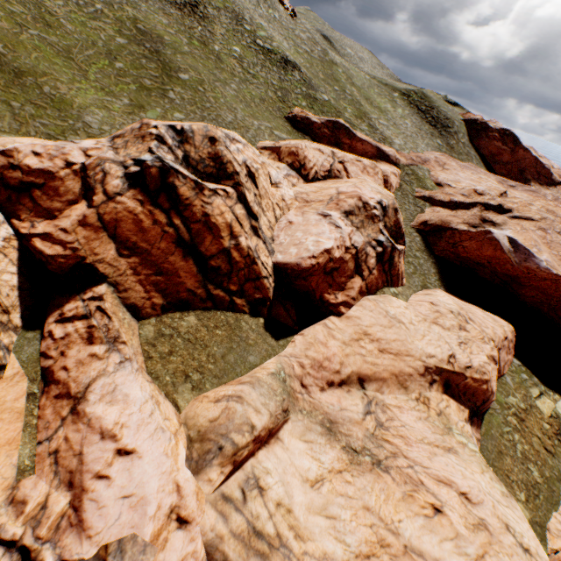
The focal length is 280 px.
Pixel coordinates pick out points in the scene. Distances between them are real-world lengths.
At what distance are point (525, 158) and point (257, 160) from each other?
69594mm

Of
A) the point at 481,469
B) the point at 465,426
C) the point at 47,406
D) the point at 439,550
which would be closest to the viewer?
the point at 439,550

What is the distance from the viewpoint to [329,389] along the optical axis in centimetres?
1781

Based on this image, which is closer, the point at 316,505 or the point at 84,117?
the point at 316,505

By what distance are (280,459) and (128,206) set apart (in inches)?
607

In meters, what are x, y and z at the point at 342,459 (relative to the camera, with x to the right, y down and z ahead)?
(3.19, 9.24, 14.46)

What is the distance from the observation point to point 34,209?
566 inches

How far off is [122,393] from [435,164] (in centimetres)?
5465

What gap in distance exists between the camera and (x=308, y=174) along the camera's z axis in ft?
96.2

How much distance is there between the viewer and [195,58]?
3403cm

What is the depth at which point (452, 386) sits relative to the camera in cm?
2014

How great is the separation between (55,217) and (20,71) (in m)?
16.6

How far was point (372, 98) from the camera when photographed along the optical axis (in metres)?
54.0

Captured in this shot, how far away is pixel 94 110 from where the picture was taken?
906 inches

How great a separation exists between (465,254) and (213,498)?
3397 centimetres

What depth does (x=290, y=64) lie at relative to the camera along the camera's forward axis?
4391 cm

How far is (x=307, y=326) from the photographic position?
2088 centimetres

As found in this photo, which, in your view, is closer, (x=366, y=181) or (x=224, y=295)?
(x=224, y=295)

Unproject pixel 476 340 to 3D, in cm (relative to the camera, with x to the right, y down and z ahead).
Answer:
(1586, 486, 2270)

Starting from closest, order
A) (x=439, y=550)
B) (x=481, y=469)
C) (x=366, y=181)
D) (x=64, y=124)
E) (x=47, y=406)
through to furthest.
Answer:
(x=439, y=550) < (x=47, y=406) < (x=481, y=469) < (x=64, y=124) < (x=366, y=181)

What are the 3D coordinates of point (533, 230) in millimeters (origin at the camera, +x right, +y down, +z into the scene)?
(30991, -6177, 34375)

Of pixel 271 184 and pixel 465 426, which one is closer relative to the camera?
pixel 465 426

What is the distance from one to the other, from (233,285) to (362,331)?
968 cm
